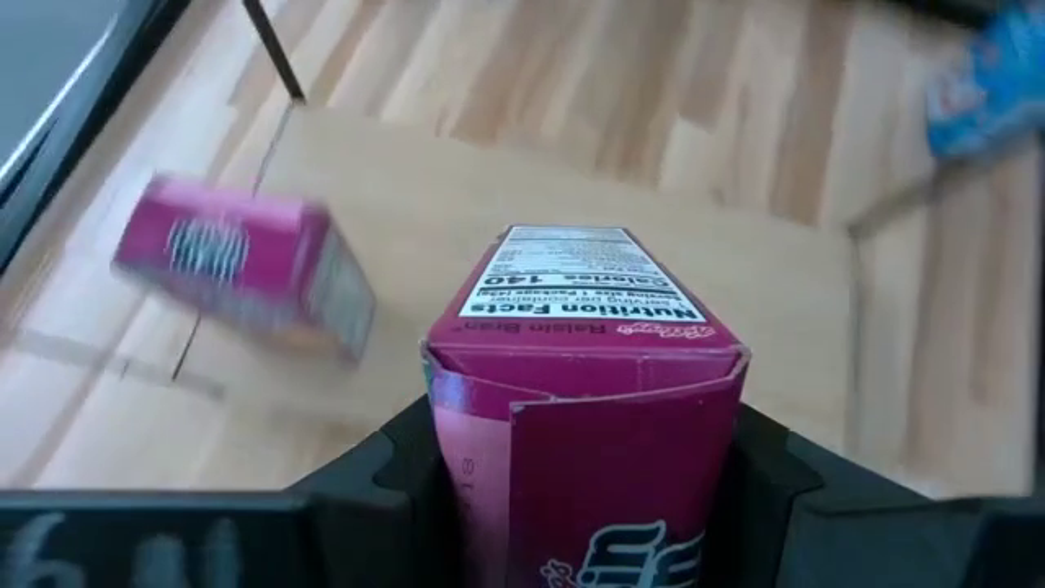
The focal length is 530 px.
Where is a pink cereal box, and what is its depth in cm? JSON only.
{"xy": [580, 432], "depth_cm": 6.2}
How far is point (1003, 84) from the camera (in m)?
0.40
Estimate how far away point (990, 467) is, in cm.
37.9
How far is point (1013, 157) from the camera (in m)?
0.46
